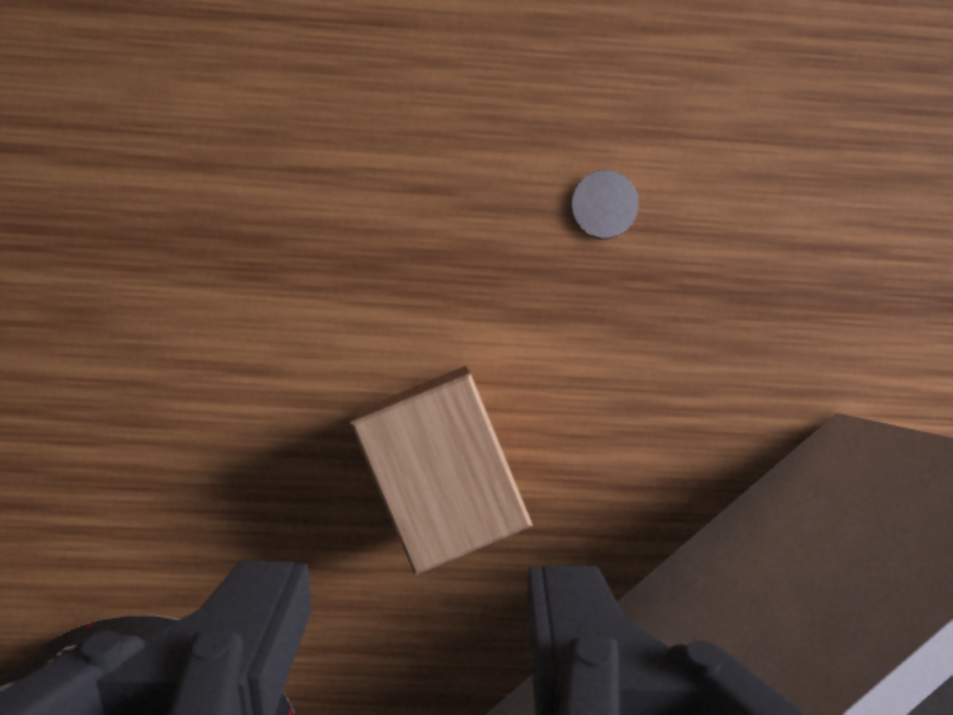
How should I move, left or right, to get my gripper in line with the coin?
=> right
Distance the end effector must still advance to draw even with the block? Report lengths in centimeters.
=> 3
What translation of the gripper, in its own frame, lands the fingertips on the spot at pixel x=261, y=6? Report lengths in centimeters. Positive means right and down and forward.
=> -5, -10, +9
